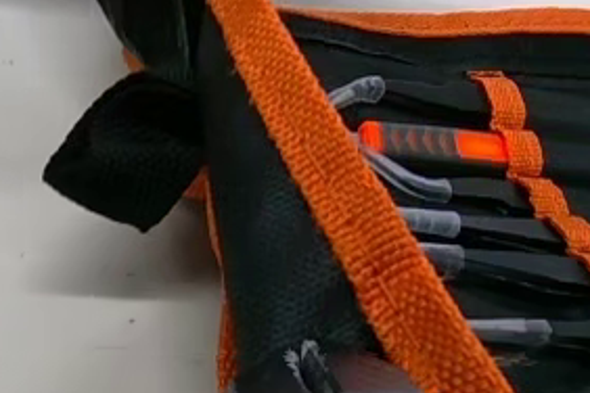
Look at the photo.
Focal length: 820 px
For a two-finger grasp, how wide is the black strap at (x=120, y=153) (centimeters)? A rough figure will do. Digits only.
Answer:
2
